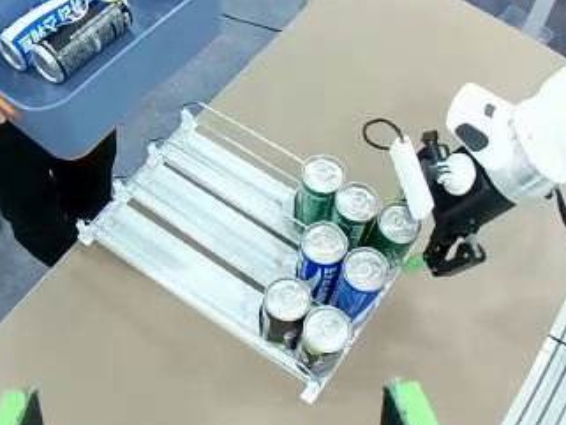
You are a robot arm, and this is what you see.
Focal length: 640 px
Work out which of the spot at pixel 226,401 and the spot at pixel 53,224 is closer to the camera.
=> The spot at pixel 226,401
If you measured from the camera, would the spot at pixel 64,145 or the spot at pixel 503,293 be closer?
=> The spot at pixel 64,145
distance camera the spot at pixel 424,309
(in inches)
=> Roughly 32.1 in
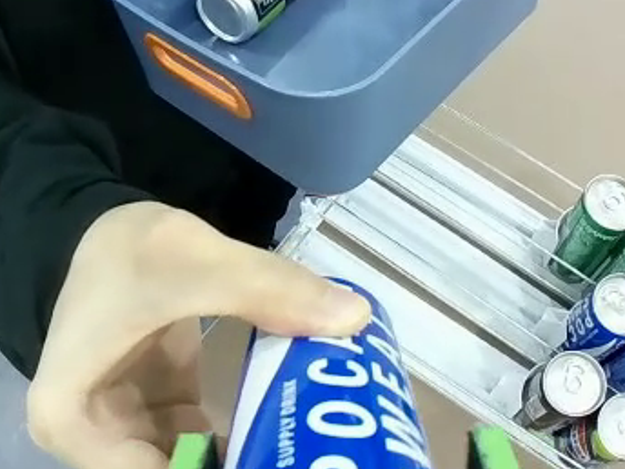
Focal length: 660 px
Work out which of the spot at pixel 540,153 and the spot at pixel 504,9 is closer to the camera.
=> The spot at pixel 504,9
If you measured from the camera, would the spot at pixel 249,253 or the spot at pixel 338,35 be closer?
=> The spot at pixel 249,253
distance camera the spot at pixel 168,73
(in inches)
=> Roughly 14.9 in
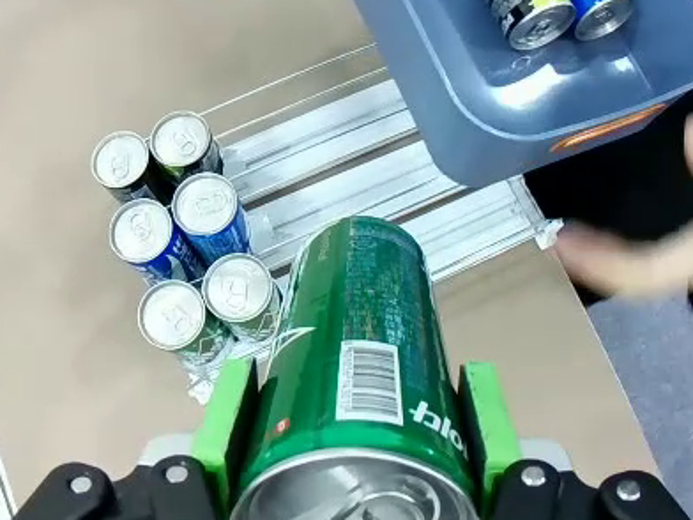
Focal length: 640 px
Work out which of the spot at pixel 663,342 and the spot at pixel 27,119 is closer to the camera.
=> The spot at pixel 27,119
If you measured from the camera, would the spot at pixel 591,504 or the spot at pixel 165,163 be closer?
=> The spot at pixel 591,504
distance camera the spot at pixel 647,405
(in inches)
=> Roughly 58.6 in
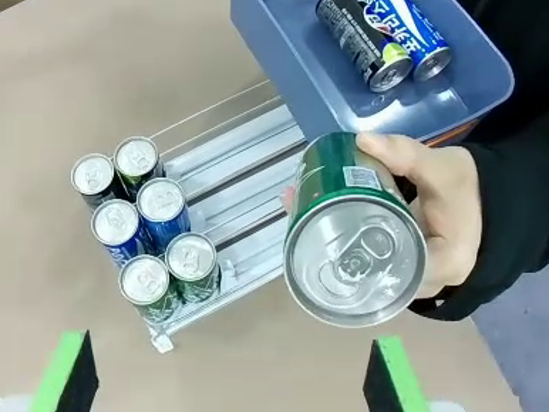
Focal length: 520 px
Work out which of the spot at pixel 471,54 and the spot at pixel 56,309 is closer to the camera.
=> The spot at pixel 471,54
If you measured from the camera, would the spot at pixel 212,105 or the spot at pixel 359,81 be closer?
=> The spot at pixel 359,81
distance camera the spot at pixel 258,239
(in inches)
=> Roughly 26.2 in
